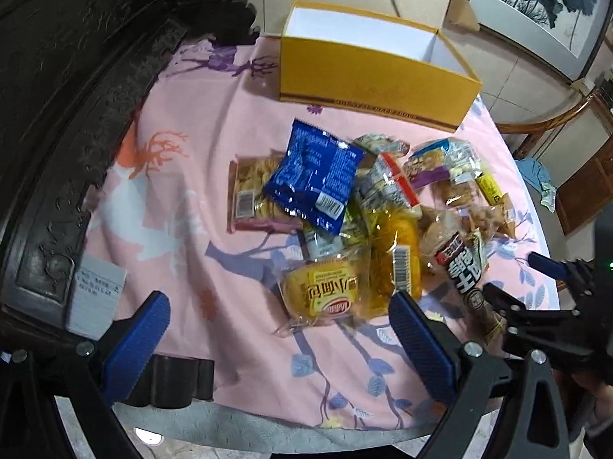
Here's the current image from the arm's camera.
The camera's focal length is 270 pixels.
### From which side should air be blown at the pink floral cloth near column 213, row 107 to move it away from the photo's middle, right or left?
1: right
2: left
1

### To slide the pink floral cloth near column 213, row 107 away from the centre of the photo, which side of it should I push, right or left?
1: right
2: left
1

